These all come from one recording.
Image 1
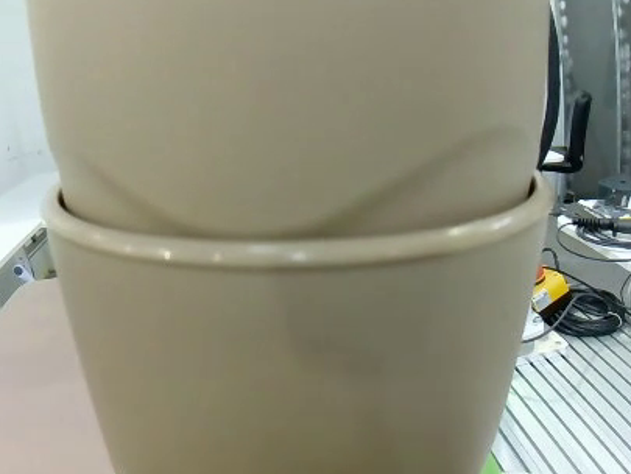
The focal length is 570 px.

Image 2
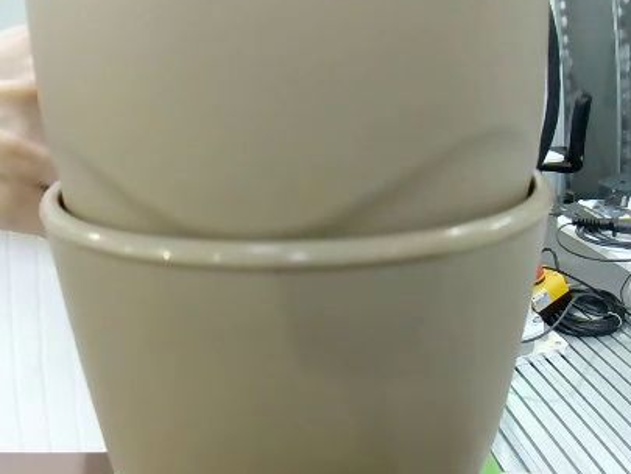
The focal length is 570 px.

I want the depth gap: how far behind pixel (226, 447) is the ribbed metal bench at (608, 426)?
around 60.6 centimeters
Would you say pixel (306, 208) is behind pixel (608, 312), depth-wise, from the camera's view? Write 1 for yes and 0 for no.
0
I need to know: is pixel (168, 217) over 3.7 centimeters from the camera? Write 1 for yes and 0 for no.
1
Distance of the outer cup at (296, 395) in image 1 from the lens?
around 6.6 centimeters
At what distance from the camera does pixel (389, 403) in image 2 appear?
around 6.8 centimeters
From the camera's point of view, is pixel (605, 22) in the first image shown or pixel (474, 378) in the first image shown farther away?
pixel (605, 22) in the first image shown
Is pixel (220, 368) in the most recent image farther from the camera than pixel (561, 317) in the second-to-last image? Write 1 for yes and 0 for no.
0
